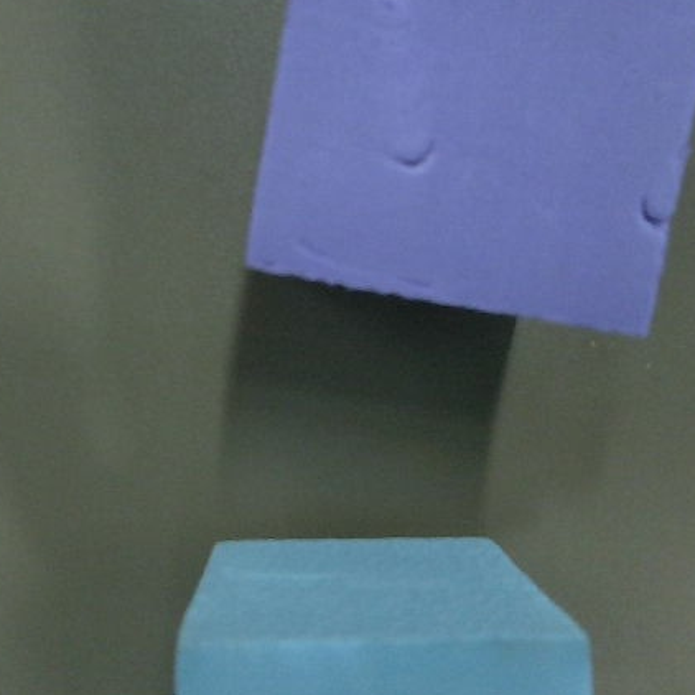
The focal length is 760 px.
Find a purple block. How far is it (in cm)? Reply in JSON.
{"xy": [491, 124], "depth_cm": 10.9}
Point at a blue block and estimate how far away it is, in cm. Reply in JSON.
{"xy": [382, 626], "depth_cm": 10.7}
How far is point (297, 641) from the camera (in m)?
0.102
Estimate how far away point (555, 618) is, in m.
0.110
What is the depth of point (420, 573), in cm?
13.1
